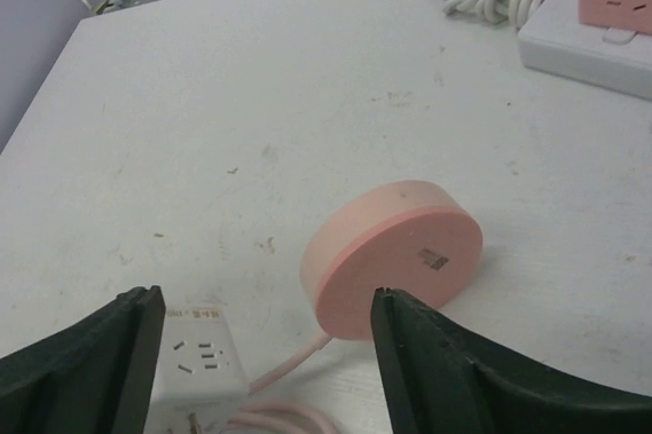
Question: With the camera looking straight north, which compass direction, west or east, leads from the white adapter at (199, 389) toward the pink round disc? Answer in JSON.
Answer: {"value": "east"}

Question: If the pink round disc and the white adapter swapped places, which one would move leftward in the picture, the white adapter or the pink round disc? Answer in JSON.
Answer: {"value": "the pink round disc"}

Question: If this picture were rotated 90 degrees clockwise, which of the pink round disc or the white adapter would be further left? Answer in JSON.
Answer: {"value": "the white adapter"}

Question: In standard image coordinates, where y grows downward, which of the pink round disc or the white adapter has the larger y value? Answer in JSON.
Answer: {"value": "the white adapter"}

